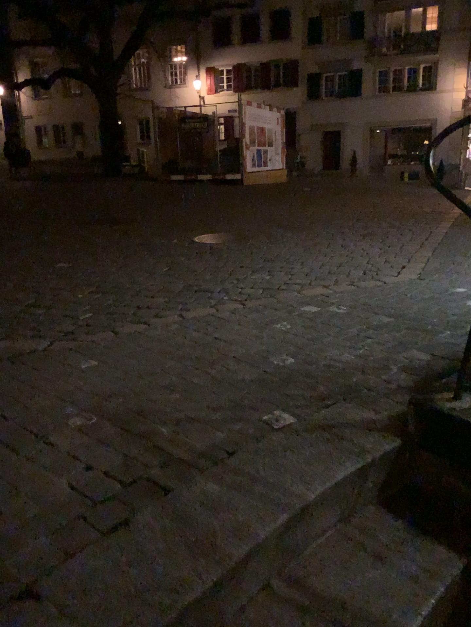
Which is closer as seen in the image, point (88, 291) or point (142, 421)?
point (142, 421)

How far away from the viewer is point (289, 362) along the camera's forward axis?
91.0 inches

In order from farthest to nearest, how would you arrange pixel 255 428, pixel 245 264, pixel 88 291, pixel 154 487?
pixel 245 264
pixel 88 291
pixel 255 428
pixel 154 487

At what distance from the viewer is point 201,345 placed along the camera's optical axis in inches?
102

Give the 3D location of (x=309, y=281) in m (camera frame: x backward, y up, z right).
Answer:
(-3.70, 0.18, 0.53)

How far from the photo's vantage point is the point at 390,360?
88.1 inches

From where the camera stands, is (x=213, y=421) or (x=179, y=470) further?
(x=213, y=421)

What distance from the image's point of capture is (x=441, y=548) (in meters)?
1.45

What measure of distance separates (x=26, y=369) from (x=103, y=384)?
1.52 ft

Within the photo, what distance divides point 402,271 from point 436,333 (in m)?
1.35

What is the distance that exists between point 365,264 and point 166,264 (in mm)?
1672

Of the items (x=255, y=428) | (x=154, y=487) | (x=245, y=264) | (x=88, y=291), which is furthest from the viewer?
(x=245, y=264)

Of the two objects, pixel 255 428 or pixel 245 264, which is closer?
pixel 255 428

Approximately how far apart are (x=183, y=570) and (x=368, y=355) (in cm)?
141

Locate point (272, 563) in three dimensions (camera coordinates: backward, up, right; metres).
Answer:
(-1.33, -0.66, 0.10)

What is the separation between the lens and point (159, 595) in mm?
1100

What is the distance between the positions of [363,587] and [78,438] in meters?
0.98

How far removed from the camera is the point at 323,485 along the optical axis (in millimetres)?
1458

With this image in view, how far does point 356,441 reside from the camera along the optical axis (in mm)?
1676

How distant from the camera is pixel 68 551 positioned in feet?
4.00

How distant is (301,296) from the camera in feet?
11.0

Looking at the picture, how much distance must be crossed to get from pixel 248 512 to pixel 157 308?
81.1 inches

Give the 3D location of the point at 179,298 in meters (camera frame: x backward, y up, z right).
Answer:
(-3.47, 0.05, -0.37)
